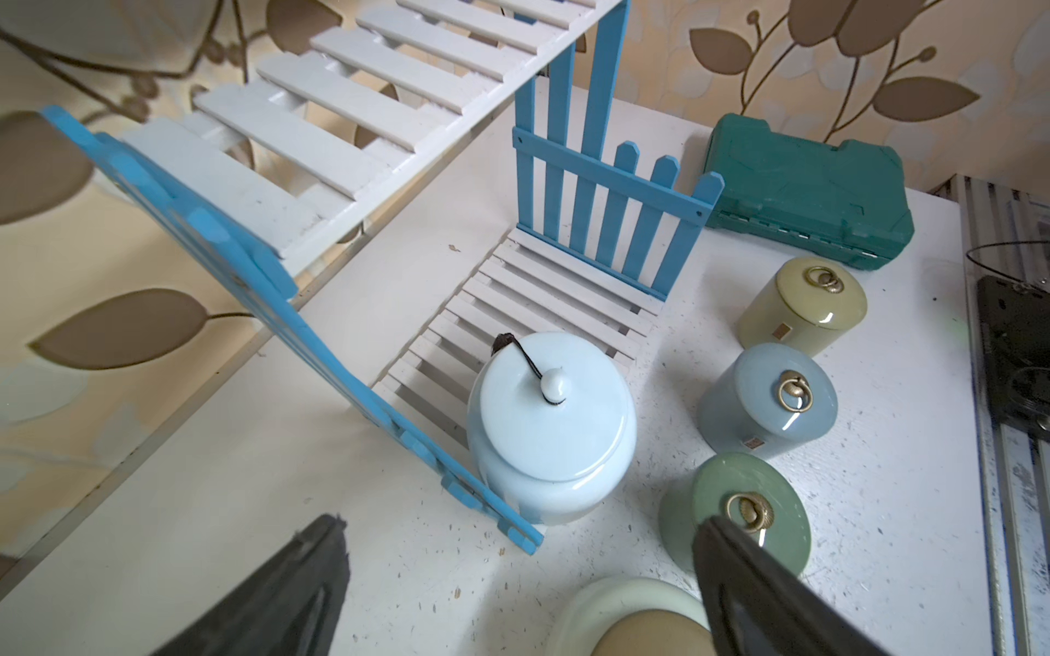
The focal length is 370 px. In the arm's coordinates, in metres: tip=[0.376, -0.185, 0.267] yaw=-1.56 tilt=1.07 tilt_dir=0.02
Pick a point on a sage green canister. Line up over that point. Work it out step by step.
Sage green canister: at (738, 484)
Spot straight below the gripper: (532, 574)
Error right in the image ≈ 0.144 m
Error up in the image ≈ 0.045 m
Image right, in the arm's axes = (cos(yaw), sin(yaw)) = (cos(-1.56), sin(-1.56)) = (0.011, -1.000)
Image up, in the arm's axes = (-sin(yaw), cos(yaw)) = (1.000, 0.011)
Move = error right × image right + error up × image up = 0.144 × (0.011, -1.000) + 0.045 × (1.000, 0.011) = (0.047, -0.144) m
Goal = tip + move = (0.376, -0.185) + (0.047, -0.144) = (0.423, -0.329) m
Distance to move = √(0.047² + (-0.144)²) = 0.151 m
Lined up before the move (within 0.02 m)? 0.151 ≥ 0.02, so no
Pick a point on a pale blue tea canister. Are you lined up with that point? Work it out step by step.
Pale blue tea canister: at (771, 404)
Spot straight below the gripper: (532, 574)
Error right in the image ≈ 0.189 m
Error up in the image ≈ 0.101 m
Image right, in the arm's axes = (cos(yaw), sin(yaw)) = (cos(-1.56), sin(-1.56)) = (0.011, -1.000)
Image up, in the arm's axes = (-sin(yaw), cos(yaw)) = (1.000, 0.011)
Move = error right × image right + error up × image up = 0.189 × (0.011, -1.000) + 0.101 × (1.000, 0.011) = (0.103, -0.188) m
Goal = tip + move = (0.376, -0.185) + (0.103, -0.188) = (0.479, -0.373) m
Distance to move = √(0.103² + (-0.188)²) = 0.214 m
Lined up (within 0.02 m)? 0.214 ≥ 0.02, so no
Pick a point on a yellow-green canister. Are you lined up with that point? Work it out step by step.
Yellow-green canister: at (811, 304)
Spot straight below the gripper: (532, 574)
Error right in the image ≈ 0.260 m
Error up in the image ≈ 0.191 m
Image right, in the arm's axes = (cos(yaw), sin(yaw)) = (cos(-1.56), sin(-1.56)) = (0.011, -1.000)
Image up, in the arm's axes = (-sin(yaw), cos(yaw)) = (1.000, 0.011)
Move = error right × image right + error up × image up = 0.260 × (0.011, -1.000) + 0.191 × (1.000, 0.011) = (0.194, -0.258) m
Goal = tip + move = (0.376, -0.185) + (0.194, -0.258) = (0.570, -0.443) m
Distance to move = √(0.194² + (-0.258)²) = 0.323 m
Lined up (within 0.02 m)? 0.323 ≥ 0.02, so no
